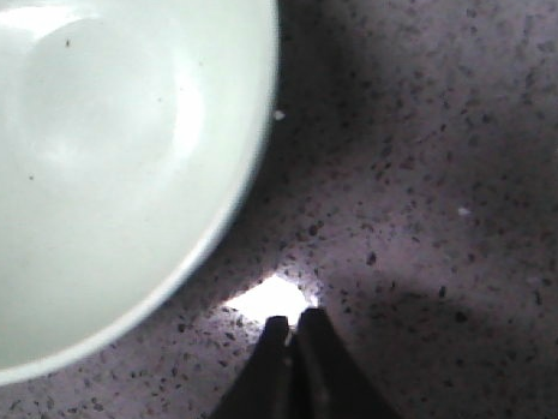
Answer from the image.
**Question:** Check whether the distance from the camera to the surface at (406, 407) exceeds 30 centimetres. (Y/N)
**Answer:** N

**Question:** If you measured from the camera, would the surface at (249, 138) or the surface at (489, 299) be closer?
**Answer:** the surface at (249, 138)

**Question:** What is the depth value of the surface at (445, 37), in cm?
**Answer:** 15.8 centimetres

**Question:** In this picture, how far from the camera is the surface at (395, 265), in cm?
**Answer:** 15.7 centimetres

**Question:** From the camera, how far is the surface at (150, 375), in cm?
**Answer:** 16.9 centimetres

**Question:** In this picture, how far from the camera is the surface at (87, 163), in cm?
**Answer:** 17.0 centimetres

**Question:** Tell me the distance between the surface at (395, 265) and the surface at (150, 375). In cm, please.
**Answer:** 7.5 centimetres

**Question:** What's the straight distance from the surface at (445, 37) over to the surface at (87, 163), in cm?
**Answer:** 10.6 centimetres

